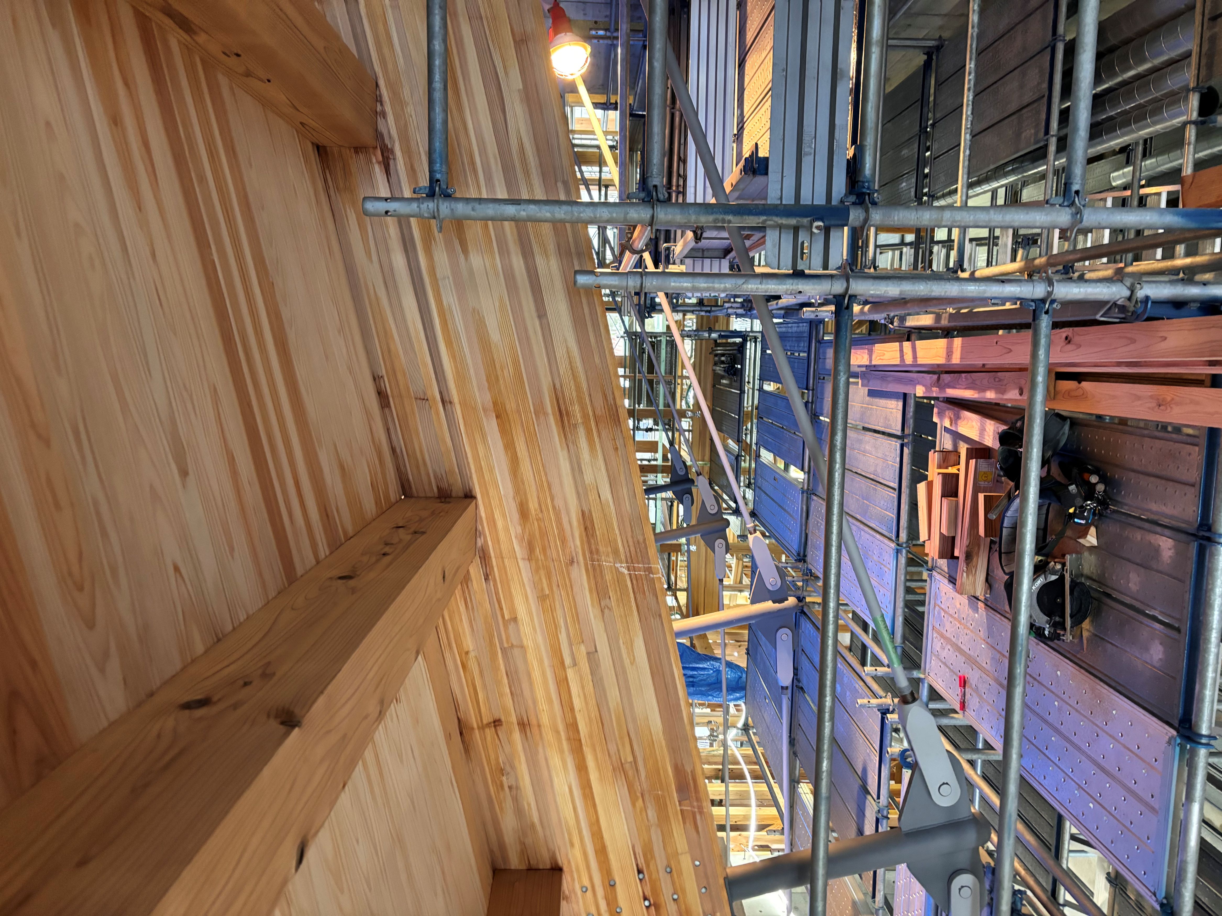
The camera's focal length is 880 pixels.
Q1. Judging by depth only, is the hanging tool bag nearer to the viewer than pixel (11, 329)?
A1. no

Q2. Work out how far pixel (92, 316) is from the camera's viewpoint. Report lengths in inches. Digits only.
A2. 35.3

Q3. Where along the depth axis is pixel (176, 616), counting from the camera in inches? Digits only.
A3. 36.4

Q4. depth of pixel (1054, 544)
Report lengths in inches. Digits only.
A4. 96.7

Q5. Estimate the true distance between pixel (176, 616) and the hanging tool bag seen at (1066, 513). Report lengths in inches. Digits only.
A5. 91.1

